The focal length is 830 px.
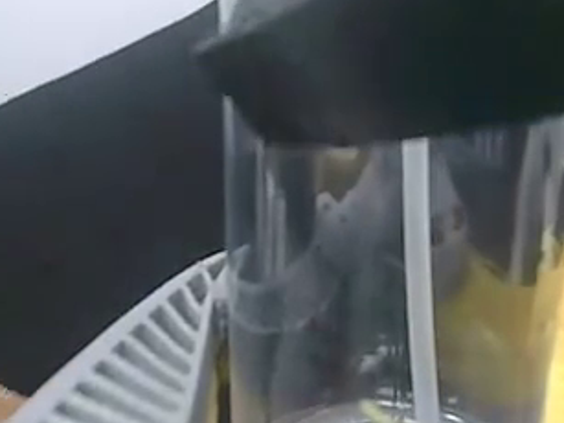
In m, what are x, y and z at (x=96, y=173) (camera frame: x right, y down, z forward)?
(-0.115, -0.024, 0.535)

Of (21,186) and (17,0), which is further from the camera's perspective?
(17,0)

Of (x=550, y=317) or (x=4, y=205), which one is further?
(x=4, y=205)

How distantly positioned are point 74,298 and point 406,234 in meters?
0.349

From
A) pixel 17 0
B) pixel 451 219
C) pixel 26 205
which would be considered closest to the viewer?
pixel 451 219

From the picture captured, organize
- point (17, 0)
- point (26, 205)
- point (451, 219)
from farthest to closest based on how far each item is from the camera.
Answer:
point (17, 0) → point (26, 205) → point (451, 219)

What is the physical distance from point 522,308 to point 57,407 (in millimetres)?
54

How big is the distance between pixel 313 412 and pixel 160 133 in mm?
481

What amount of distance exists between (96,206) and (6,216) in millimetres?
52

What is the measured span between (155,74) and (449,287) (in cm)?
60.0

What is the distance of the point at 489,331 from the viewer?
0.328 ft

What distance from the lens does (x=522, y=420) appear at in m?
0.103

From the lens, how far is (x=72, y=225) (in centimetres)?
48.5

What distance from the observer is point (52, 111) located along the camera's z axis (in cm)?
62.9

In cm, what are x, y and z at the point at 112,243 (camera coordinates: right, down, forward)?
(-9.0, 1.6, 46.3)

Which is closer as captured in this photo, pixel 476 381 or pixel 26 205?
pixel 476 381

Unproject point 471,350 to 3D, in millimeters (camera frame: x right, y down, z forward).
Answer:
(23, 17, 101)

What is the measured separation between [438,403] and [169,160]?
0.448 meters

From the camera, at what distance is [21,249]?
471 millimetres

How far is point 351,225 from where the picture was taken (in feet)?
0.320

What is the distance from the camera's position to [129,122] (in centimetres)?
59.7

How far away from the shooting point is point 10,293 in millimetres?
437

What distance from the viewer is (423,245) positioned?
9.6cm
